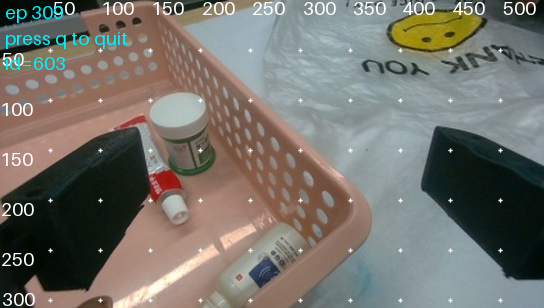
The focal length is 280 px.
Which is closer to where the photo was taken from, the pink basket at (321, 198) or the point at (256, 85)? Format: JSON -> {"result": "pink basket at (321, 198)"}
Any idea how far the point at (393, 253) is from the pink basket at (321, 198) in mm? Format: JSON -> {"result_mm": 87}
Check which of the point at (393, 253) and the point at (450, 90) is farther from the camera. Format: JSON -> {"result": "point at (450, 90)"}
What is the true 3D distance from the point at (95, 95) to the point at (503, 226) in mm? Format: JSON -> {"result_mm": 333}
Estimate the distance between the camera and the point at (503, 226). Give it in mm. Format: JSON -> {"result_mm": 63}
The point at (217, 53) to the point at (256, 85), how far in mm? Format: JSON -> {"result_mm": 88}
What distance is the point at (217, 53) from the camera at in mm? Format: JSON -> {"result_mm": 360}
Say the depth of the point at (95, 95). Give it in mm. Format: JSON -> {"result_mm": 285}
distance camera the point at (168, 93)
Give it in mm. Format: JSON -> {"result_mm": 305}
